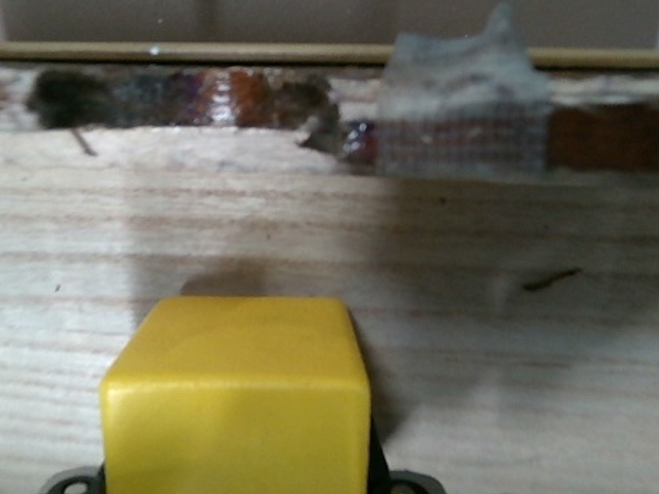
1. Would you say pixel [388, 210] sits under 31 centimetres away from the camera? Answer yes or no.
Yes
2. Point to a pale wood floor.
[549, 367]
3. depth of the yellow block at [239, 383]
10.6 centimetres
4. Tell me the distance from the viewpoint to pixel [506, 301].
15.1 centimetres
